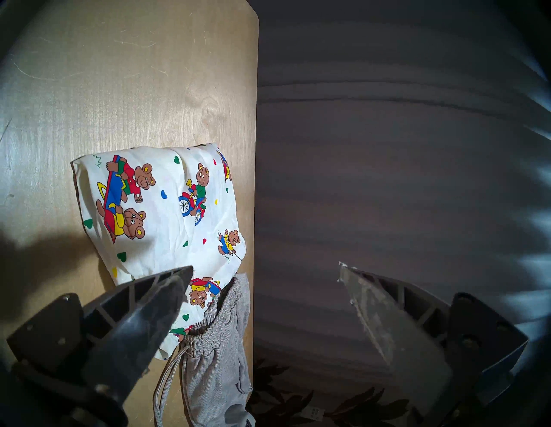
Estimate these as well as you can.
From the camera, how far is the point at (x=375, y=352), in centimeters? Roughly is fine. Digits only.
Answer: 106
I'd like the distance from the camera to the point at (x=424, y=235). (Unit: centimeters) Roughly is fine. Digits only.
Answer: 86
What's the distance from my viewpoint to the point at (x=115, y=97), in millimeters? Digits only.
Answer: 181
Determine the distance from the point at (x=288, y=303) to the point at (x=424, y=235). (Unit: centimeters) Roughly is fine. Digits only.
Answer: 77
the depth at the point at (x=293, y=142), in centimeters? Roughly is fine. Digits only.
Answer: 95
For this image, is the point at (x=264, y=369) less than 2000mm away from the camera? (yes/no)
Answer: Yes.
